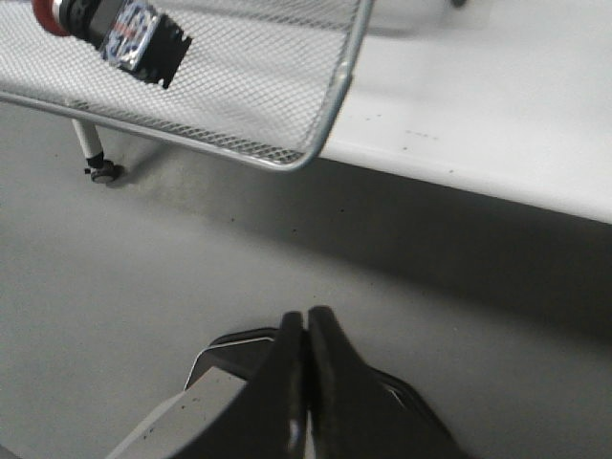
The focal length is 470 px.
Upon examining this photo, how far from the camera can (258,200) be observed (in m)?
1.173

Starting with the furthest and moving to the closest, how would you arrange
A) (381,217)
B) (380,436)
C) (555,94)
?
(381,217) → (555,94) → (380,436)

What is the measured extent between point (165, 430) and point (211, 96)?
0.527 m

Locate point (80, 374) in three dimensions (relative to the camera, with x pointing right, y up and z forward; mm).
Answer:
(-577, -405, 1233)

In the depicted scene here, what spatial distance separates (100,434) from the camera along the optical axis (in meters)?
1.189

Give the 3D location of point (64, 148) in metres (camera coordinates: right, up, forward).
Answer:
(-0.697, 0.204, 1.388)

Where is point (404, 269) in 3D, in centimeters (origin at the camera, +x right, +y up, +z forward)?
(22.0, -11.0, 102.8)

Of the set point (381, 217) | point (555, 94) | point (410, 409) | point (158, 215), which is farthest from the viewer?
point (158, 215)

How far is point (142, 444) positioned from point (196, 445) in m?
0.670

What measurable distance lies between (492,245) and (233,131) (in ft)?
2.544

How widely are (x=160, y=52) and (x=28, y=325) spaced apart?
4.281 ft

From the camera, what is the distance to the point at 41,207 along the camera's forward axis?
4.500 feet

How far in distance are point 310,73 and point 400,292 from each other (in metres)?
0.760

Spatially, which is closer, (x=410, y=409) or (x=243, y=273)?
(x=410, y=409)

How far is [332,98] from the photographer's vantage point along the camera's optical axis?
201 millimetres

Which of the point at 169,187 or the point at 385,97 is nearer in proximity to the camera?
the point at 385,97

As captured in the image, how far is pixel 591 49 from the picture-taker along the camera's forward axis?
0.285 meters

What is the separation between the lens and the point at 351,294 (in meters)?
1.056

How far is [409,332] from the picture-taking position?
100.0cm

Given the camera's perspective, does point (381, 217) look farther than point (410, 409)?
Yes

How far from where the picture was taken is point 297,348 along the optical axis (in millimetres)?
91

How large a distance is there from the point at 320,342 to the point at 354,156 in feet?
0.791

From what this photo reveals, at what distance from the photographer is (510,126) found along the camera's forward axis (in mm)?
290
